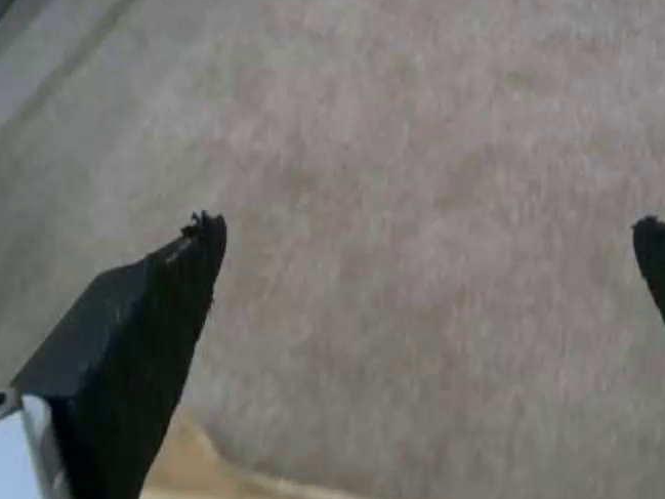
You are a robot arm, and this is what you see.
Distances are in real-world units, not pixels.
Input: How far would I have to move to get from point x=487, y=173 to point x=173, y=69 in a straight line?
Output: 16.3 inches
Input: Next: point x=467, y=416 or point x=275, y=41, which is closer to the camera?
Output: point x=467, y=416
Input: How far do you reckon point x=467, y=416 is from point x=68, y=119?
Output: 22.1 inches
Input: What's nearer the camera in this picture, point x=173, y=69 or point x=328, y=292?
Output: point x=328, y=292
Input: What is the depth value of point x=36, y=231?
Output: 21.9 inches
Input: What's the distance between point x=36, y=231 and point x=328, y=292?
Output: 13.3 inches
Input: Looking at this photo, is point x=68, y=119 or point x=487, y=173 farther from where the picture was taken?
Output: point x=68, y=119
